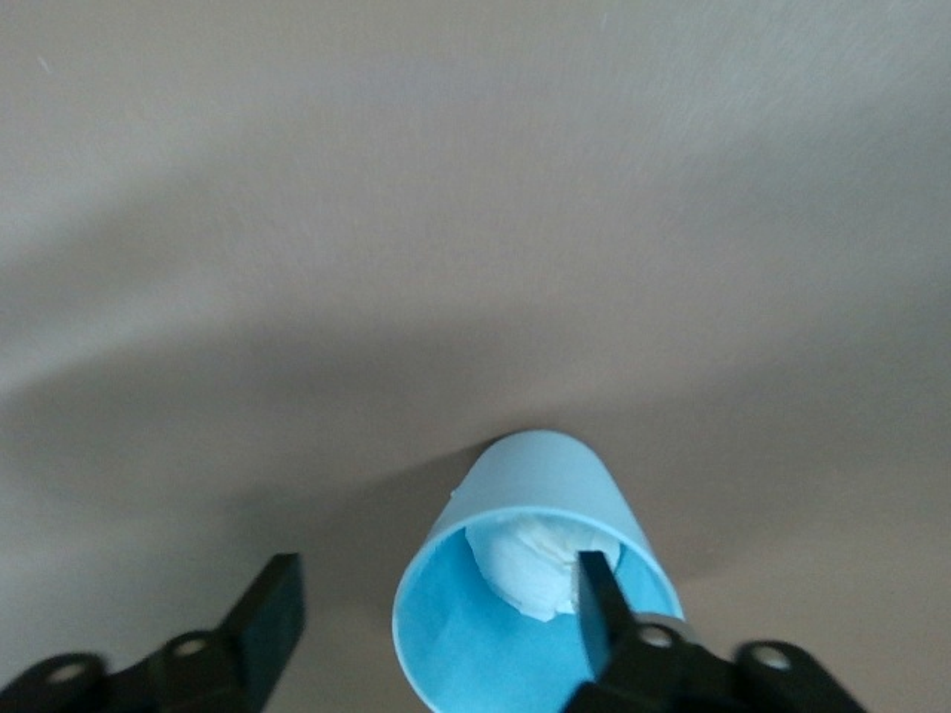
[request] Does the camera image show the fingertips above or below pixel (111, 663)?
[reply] above
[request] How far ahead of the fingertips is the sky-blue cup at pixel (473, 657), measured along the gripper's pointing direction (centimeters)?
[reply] 0.8 centimeters
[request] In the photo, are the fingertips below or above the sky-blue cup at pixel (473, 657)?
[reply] above
